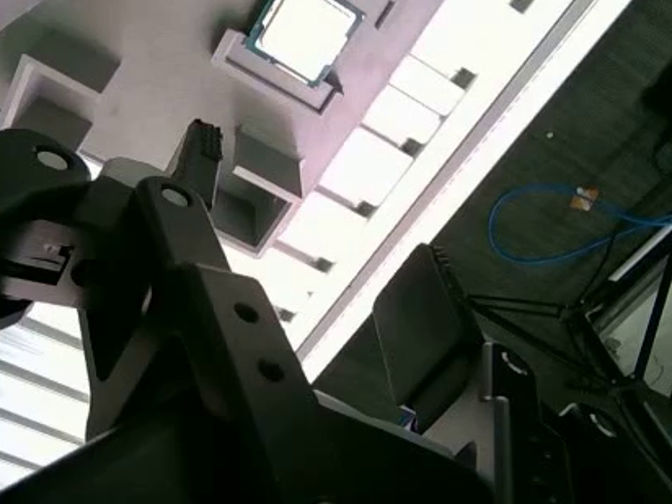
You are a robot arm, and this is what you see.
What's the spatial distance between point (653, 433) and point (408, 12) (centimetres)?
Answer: 104.7
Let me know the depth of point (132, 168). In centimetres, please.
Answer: 12.2
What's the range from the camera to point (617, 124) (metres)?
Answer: 1.287
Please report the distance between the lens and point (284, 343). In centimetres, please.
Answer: 8.7
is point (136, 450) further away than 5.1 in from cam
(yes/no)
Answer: No.
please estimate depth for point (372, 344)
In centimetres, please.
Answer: 155.2
